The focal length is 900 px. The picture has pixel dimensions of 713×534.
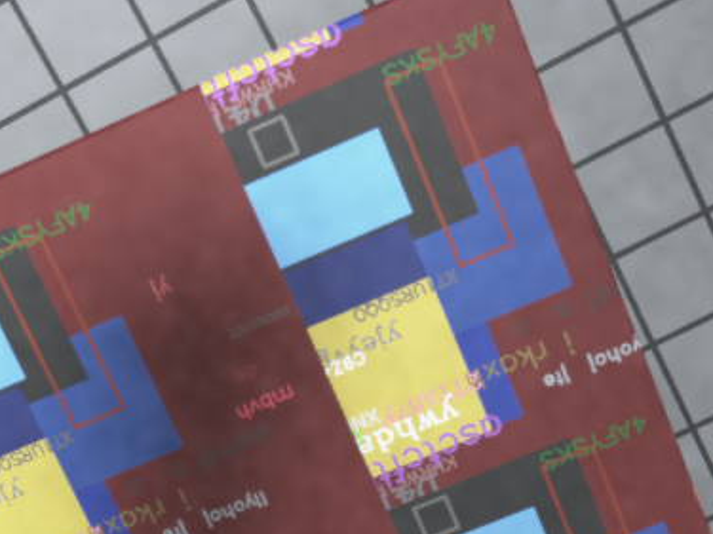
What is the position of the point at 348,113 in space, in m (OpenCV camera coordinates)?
(-0.001, -0.025, 0.145)

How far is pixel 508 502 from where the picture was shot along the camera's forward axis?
6.28 inches

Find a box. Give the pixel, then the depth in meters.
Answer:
(232, 405), 0.152 meters

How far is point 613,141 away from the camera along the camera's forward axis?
0.176 metres

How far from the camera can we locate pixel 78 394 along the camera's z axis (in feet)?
0.489

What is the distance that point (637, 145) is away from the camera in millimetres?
176

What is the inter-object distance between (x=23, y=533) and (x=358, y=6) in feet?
0.366

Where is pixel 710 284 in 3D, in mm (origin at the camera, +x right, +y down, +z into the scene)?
(67, 3, 182)

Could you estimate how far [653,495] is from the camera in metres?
0.162

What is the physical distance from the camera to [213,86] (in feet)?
0.467

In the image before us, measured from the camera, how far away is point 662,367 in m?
0.185

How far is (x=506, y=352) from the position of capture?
15.5 centimetres
